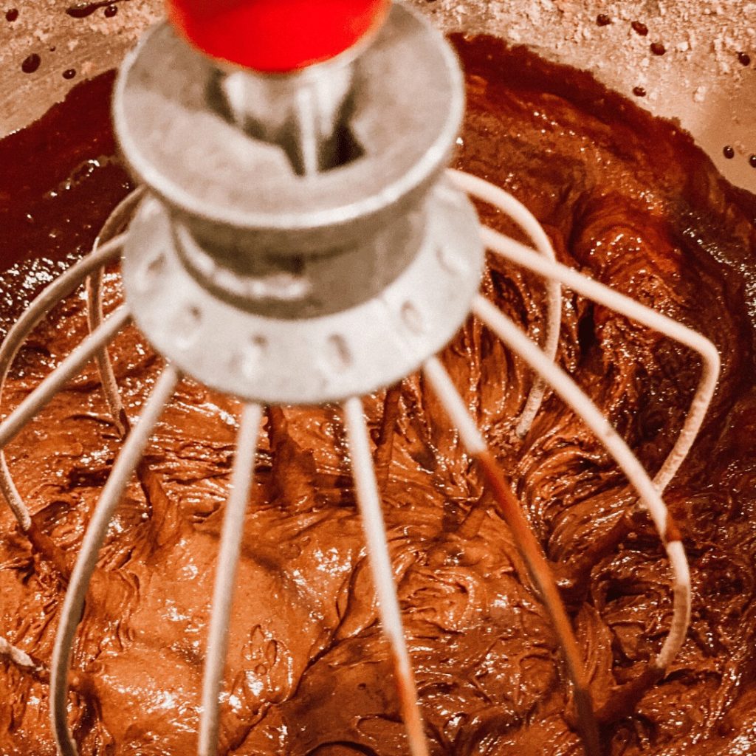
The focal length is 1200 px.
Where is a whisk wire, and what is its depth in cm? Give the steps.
Pixel: (618, 453)
Opposite edges: (481, 296), (684, 638)
Size in the image = √((684 − 481)² + (638 − 296)²) = 398 px
Actual size ≈ 5.7 cm
Distance = focal length × actual size / size in the image = 1200 × 5.7 / 398 = 17.2 cm
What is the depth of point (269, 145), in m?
0.134
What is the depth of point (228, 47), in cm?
12.6
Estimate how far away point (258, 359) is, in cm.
14.3
